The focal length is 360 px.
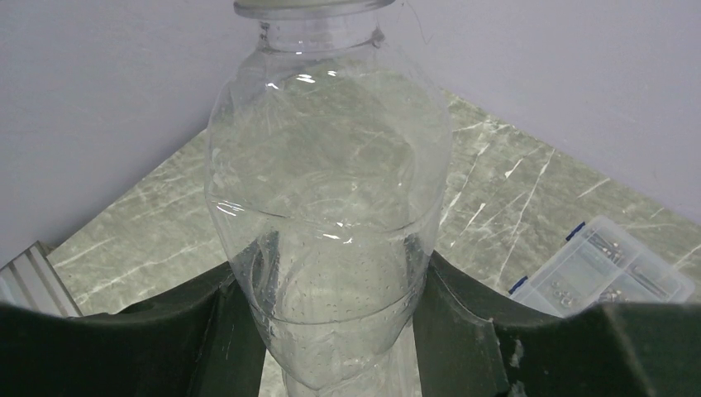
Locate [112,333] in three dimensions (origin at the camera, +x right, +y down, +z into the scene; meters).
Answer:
(-0.033, 0.018, 0.047)

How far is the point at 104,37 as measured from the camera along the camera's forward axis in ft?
1.70

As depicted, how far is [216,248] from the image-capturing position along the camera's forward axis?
58.1 cm

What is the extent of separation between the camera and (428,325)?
0.10 m

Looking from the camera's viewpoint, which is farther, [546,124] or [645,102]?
[546,124]

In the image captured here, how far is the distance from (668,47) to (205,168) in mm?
691

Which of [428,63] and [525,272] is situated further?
[428,63]

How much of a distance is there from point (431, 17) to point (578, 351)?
66.0cm

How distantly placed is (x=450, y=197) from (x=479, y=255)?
10.3cm

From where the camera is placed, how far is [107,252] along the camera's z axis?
59.9 cm

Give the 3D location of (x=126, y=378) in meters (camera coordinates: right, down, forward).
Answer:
(-0.036, 0.028, 0.055)

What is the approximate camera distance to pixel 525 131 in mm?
623

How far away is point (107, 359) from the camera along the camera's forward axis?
51 mm

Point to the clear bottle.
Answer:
[331,165]

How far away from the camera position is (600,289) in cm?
45.4

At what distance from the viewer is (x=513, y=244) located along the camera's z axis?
1.744 feet

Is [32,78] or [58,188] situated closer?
[32,78]

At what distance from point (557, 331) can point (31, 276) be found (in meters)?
0.80
